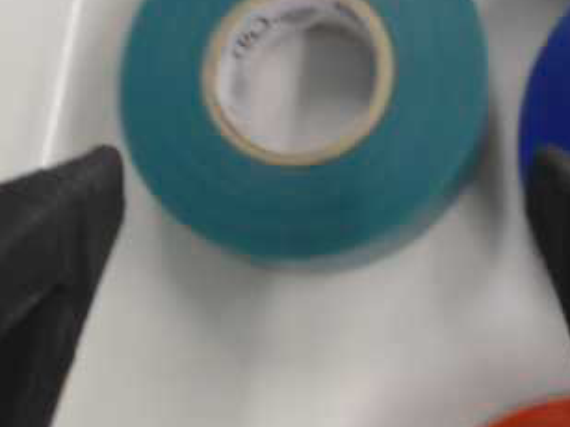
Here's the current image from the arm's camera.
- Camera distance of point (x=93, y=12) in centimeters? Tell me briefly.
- 25 cm.
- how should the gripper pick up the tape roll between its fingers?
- Center over the roll, lower the fingers on either side without bumping its neighbors, and close gently on the outer rim.
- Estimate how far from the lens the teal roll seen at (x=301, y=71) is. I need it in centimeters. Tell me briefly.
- Approximately 24 cm.
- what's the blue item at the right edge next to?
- It's next to the large tape roll, just to its right.
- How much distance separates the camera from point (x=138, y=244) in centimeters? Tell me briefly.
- Roughly 24 cm.
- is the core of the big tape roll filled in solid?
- No, its core is hollow.
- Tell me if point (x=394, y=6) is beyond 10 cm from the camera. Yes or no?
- yes
